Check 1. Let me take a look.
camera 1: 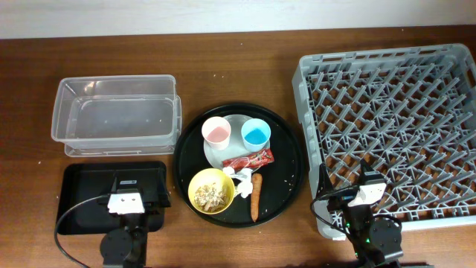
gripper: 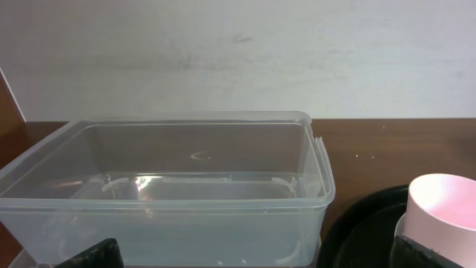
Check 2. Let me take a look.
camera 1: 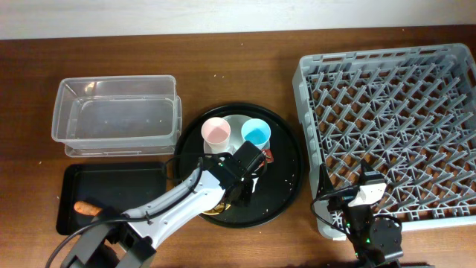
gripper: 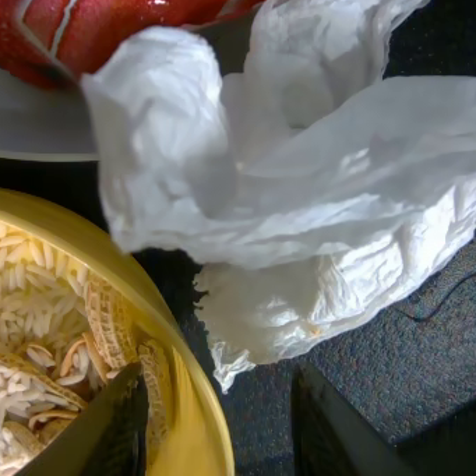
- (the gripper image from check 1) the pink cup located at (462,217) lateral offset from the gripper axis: 19 centimeters right
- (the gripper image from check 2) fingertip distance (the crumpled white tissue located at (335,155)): 6 centimeters
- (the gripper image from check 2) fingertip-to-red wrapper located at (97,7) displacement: 2 centimeters left, 7 centimeters up, 2 centimeters forward
